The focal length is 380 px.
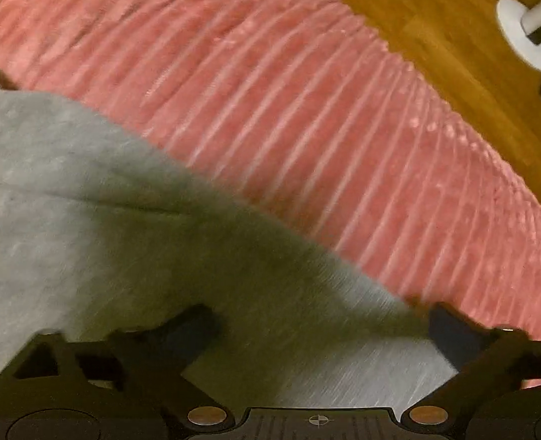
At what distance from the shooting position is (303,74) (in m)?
0.167

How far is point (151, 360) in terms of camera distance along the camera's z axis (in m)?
0.085

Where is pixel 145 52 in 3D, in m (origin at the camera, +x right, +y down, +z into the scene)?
(-0.059, -0.075, 0.154)

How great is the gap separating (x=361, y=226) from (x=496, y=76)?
1019 mm

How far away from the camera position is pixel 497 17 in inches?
36.38

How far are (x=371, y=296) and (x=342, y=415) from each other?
0.096 meters

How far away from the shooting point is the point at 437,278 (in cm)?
16.2

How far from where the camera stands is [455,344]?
114mm

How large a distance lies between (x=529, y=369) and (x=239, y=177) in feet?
0.408

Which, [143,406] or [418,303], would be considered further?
[418,303]

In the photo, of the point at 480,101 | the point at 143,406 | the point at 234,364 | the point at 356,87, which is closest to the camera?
the point at 143,406

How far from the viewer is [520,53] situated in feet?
2.967

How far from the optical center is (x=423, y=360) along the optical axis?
151mm

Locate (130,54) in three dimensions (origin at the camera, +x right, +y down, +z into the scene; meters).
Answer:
(-0.066, -0.075, 0.153)

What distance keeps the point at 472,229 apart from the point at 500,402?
135 mm

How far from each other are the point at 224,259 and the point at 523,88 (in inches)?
45.44

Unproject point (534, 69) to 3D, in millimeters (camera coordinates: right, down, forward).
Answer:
(833, -496, 931)

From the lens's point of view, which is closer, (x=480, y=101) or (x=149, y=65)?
(x=149, y=65)

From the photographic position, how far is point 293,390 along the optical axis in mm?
141

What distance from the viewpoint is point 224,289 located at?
0.145 metres

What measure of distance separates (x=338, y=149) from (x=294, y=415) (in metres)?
0.124

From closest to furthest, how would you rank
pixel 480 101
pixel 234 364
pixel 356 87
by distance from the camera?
pixel 234 364 < pixel 356 87 < pixel 480 101

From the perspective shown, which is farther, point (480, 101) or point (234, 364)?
point (480, 101)
